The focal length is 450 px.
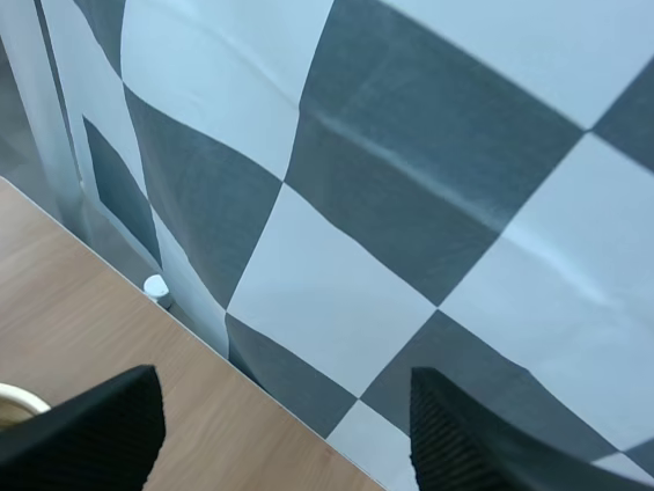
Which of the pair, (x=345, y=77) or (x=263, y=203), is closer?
(x=345, y=77)

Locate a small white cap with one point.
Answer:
[154,287]

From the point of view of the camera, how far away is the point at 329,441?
18.63 inches

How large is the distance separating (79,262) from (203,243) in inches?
6.77

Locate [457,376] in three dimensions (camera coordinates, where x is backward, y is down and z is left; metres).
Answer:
(-0.334, 0.100, -0.099)

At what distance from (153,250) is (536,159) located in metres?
0.45

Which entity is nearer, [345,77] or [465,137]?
[465,137]

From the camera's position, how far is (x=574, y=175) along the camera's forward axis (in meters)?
0.21

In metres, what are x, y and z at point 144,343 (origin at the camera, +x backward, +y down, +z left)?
(-0.478, 0.105, 0.195)

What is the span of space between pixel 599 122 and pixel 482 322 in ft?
0.48

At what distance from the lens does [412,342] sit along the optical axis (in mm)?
344

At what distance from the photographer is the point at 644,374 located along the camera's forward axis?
24.0cm

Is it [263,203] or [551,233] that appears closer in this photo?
[551,233]

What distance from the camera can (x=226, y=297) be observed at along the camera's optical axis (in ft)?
1.49

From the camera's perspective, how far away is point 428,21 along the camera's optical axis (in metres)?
0.22

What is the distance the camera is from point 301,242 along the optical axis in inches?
14.21

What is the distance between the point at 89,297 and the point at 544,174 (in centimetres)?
46.4

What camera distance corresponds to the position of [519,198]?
0.23 meters
